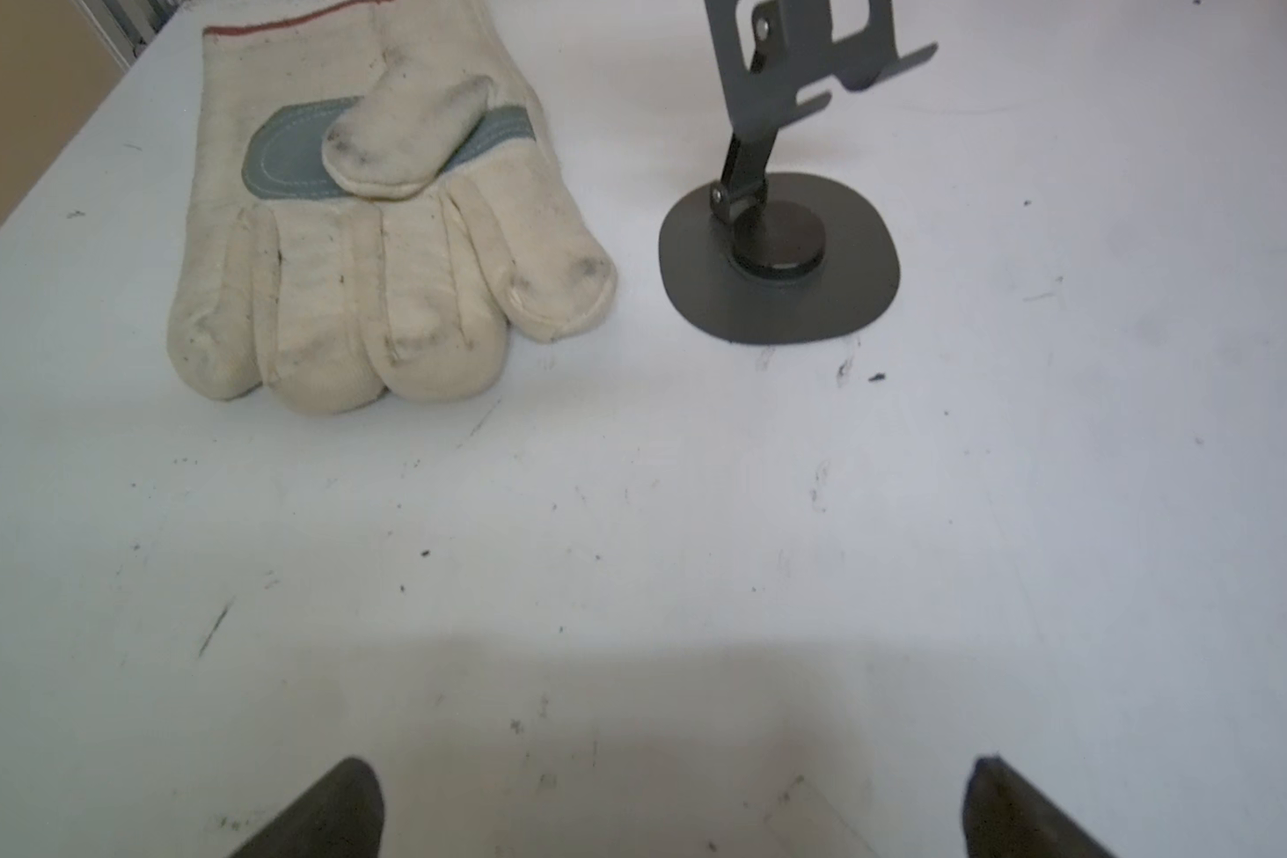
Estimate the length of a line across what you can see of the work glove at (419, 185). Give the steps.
Physical size ≈ 13.2 cm
Opposite edges: (182, 263), (552, 142)
Size in the image = √((552 − 182)² + (263 − 142)²) = 389 px
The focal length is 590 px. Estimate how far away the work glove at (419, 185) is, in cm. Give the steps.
Distance from the camera = focal length × physical size ÷ size in the image = 590 × 13.2 ÷ 389 = 20.0 cm
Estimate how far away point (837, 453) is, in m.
0.166
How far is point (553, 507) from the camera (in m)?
0.161
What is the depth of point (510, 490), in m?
0.164
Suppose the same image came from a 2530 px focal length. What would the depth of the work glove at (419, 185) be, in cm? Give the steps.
Distance from the camera = focal length × physical size ÷ size in the image = 2530 × 13.2 ÷ 389 = 85.9 cm
